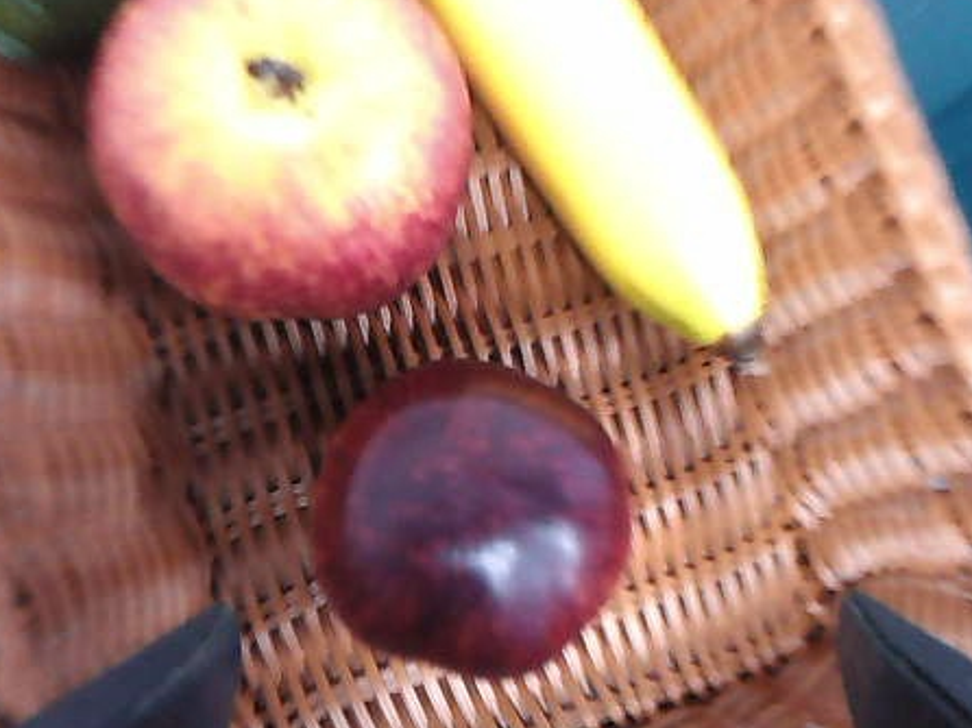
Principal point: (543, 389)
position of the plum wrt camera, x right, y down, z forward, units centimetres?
(-1.2, 2.1, 16.7)
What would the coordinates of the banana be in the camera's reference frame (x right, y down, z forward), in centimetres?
(0.3, -6.5, 20.2)
